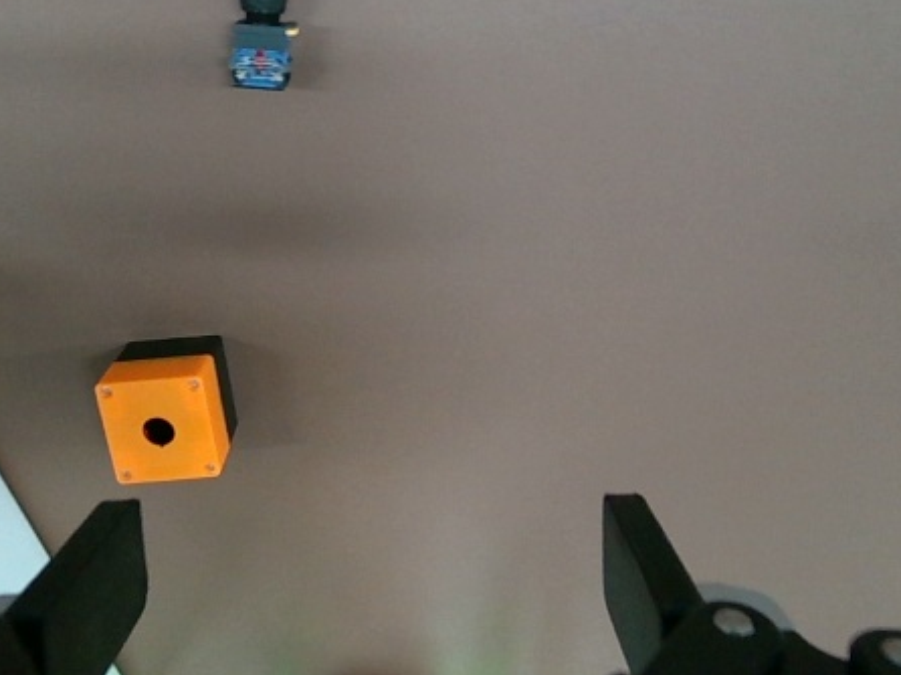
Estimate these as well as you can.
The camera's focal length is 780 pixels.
How far does the arm still need to advance before the fingertips are even with the orange box at pixel (160, 419)?
36 centimeters.
Side of the orange box at pixel (160, 419) with respect to the end effector: left or right?
Left.
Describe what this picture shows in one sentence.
Two black gripper fingers reach in from the bottom corners over a plain greyish-brown surface, with an orange and black box on the left and a small blue object at the top.
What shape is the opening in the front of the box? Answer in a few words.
A round hole
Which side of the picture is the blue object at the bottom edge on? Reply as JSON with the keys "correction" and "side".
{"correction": "The blue object is at the top edge, not the bottom.", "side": "left"}
